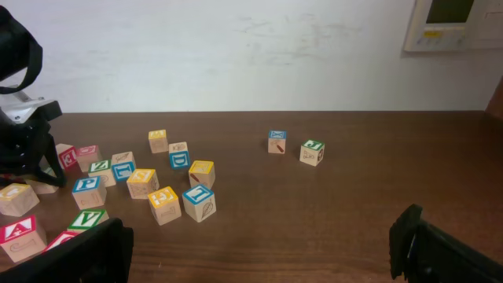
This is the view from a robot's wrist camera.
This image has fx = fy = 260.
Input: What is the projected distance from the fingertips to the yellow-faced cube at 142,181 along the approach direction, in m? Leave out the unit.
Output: 0.222
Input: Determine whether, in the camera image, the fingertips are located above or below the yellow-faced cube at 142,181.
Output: Below.
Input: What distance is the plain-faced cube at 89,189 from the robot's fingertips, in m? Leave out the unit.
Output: 0.322
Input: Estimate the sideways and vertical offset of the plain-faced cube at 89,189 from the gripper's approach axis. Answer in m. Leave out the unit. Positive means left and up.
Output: 0.213, -0.128
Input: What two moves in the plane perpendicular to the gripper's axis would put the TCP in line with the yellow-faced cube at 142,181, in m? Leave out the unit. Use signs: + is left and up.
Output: 0.148, -0.125
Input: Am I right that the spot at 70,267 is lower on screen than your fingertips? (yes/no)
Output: Yes.
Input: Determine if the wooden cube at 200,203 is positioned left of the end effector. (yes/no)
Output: Yes.
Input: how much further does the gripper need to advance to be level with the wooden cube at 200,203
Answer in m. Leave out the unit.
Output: 0.180
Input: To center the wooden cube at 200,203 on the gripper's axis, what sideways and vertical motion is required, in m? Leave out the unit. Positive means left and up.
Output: 0.061, -0.129
